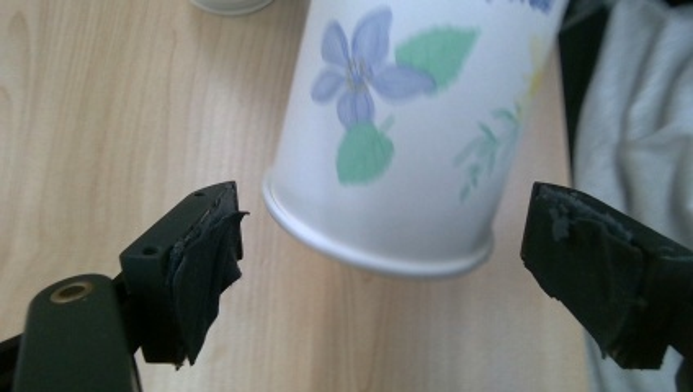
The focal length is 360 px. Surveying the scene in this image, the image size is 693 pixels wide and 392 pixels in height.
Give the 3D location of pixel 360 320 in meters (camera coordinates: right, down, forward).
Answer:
(0.007, 0.068, 0.192)

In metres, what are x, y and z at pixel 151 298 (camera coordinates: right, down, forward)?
(-0.036, 0.019, 0.065)

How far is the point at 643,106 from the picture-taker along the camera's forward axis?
0.214 meters

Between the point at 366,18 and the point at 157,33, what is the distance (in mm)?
200

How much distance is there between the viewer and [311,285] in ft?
0.638

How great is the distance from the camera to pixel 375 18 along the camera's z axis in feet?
0.259

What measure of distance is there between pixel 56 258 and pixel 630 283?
0.794ft

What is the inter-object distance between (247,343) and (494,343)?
0.134 m

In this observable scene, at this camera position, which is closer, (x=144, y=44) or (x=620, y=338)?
(x=620, y=338)

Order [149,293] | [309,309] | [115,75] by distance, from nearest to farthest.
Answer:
[149,293], [309,309], [115,75]

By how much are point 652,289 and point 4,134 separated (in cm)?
29.0

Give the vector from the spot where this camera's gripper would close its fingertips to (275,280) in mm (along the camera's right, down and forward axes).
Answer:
(-49, 44, 82)

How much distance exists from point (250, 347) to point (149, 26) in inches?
8.06

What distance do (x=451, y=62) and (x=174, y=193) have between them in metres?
0.174

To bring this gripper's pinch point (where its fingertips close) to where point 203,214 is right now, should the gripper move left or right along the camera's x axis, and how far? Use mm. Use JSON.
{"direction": "left", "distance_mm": 42}

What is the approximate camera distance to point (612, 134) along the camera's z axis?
0.734ft

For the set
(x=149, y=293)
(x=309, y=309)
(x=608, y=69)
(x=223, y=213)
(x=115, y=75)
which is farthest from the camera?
(x=608, y=69)

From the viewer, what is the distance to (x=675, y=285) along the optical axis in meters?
0.062

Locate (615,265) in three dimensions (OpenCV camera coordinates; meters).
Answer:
(0.053, 0.014, 0.069)

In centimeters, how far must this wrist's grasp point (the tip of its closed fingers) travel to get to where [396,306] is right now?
10.4

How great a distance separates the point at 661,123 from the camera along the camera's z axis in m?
0.204

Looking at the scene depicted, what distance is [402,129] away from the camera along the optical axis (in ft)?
0.274

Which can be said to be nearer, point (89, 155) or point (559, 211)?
point (559, 211)

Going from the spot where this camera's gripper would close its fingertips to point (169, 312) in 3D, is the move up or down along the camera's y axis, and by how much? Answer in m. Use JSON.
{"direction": "down", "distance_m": 0.020}

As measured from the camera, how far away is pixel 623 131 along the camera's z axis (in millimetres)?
218

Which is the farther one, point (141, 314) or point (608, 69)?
point (608, 69)

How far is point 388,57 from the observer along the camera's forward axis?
8.0 centimetres
